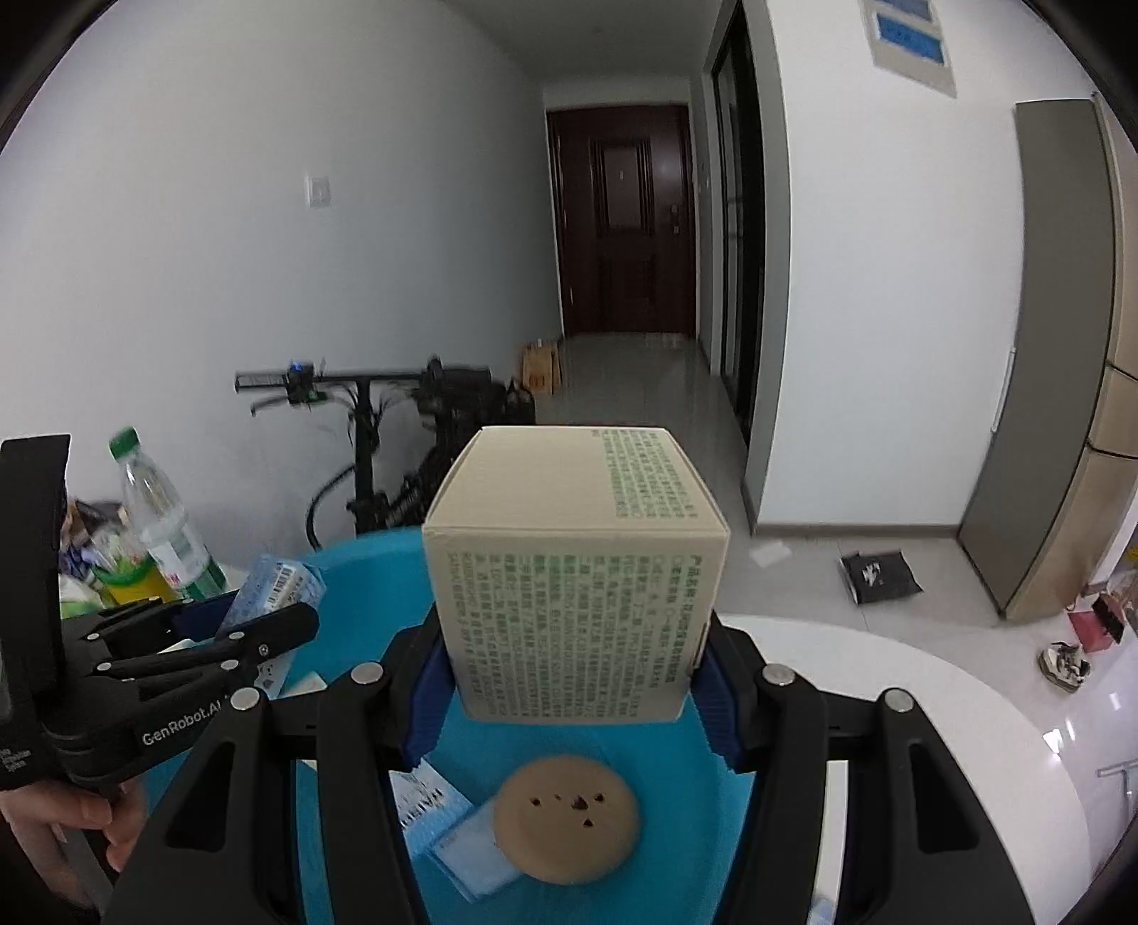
teleop here, will the beige box @ (578, 547) fit between the pads at 100 mm open?
Yes
If I'm looking through this camera, how far away is the round tan disc @ (567, 817)? A rough figure will do.
Roughly 184 mm
